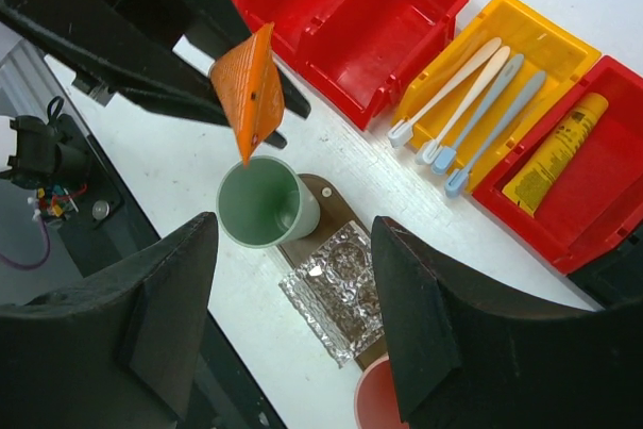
Q: How far are the tips of the gripper jaws from the toothbrushes in centimetres? Return JSON.
A: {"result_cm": 38.3}
Q: How far are the tips of the gripper jaws from the red bin at pixel (611,185) in centimetres? Return JSON.
A: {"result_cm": 44.6}
Q: How far are the tips of the gripper jaws from the green cup in centimetres? Return JSON.
A: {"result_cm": 34.9}
Q: How far are the tips of the gripper jaws from the yellow toothpaste tube in centimetres? Return JSON.
A: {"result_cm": 39.2}
Q: How far are the tips of the gripper jaws from the yellow bin at pixel (558,36) in centimetres? Return JSON.
A: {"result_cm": 40.2}
